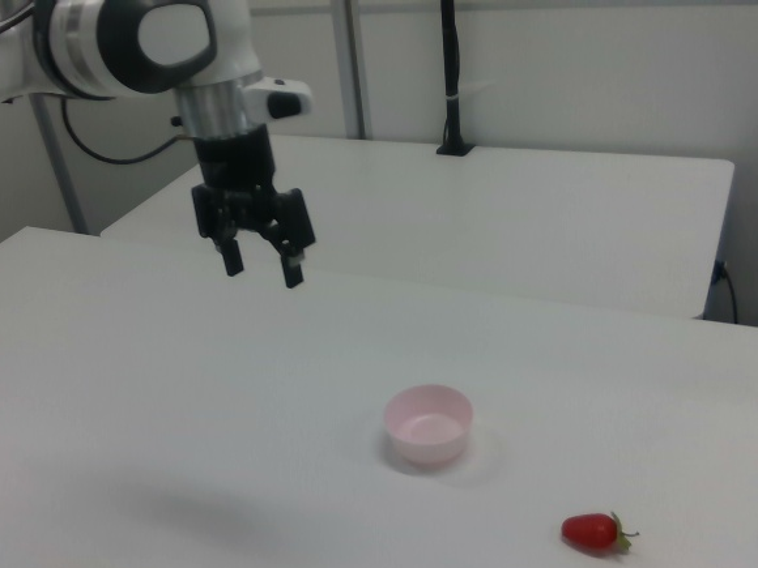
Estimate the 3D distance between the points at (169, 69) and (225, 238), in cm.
23.3
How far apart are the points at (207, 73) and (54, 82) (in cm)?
13.7
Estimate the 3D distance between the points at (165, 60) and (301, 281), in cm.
26.9
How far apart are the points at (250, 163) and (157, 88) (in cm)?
12.6
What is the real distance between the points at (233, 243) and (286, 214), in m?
0.124
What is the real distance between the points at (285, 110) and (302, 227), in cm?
11.6
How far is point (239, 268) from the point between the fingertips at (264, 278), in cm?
4.4
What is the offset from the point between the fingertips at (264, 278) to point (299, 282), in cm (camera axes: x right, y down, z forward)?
4.0, 0.5, -3.0
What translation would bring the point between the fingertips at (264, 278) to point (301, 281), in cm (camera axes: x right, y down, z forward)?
4.1, 0.4, -2.8
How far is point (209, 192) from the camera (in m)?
0.849
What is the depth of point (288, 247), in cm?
80.2
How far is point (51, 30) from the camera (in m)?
0.679
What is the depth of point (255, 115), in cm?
75.0
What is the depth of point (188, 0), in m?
0.667
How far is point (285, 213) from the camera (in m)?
0.774
